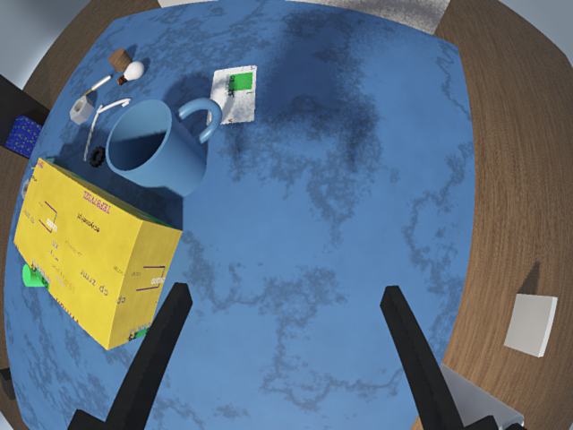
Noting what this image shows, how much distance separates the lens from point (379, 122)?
0.23 meters

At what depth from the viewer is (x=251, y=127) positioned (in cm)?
23.8

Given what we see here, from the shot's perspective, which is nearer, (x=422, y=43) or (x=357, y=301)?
(x=357, y=301)

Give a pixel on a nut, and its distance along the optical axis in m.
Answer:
[83, 112], 0.249 m

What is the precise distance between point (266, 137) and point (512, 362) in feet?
6.56

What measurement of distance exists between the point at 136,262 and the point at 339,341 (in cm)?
18.7

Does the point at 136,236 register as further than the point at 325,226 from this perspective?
No

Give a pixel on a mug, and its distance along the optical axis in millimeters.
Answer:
(175,152), 170 millimeters

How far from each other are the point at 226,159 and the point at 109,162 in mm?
115

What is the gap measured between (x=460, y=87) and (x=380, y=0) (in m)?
0.31

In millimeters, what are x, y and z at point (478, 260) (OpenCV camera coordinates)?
(1087, 256, 1038)

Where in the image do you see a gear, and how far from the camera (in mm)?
(100, 159), 237 mm

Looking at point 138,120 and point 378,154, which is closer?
point 138,120

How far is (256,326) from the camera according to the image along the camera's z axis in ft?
0.66

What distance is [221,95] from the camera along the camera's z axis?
0.25 metres

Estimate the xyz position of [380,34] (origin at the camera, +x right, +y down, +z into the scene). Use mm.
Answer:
(136, -262, 261)

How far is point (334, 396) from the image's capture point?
7.24 inches

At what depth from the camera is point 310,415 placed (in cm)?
18.1

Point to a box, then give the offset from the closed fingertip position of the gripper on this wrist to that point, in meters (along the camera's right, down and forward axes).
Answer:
(94, 253), offset (-0.158, -0.008, 0.041)

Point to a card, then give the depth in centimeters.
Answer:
[235,94], 24.7 centimeters

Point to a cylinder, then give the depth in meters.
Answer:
(120, 60), 0.254 meters

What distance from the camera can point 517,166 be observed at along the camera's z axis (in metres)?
1.12

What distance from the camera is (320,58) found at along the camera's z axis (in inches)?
9.96
